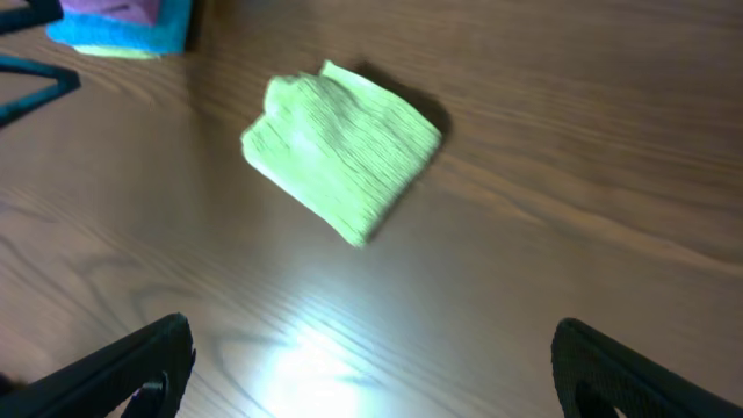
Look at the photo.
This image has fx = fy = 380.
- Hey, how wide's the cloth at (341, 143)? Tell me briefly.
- About 15.4 cm.
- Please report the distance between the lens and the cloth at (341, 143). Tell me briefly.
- Approximately 32.2 cm.
